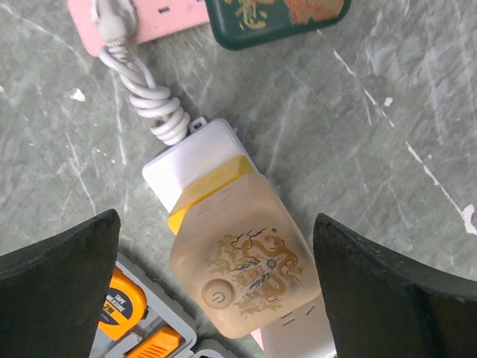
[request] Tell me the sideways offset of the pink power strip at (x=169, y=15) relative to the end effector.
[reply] Probably 3.9 centimetres to the left.
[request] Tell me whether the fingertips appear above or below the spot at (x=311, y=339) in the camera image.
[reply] The fingertips appear above the spot at (x=311, y=339) in the camera image.
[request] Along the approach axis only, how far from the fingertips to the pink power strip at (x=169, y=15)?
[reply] That'd be 15.9 centimetres.
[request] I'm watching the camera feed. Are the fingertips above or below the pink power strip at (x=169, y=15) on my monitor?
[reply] In the photo, the fingertips are below the pink power strip at (x=169, y=15).
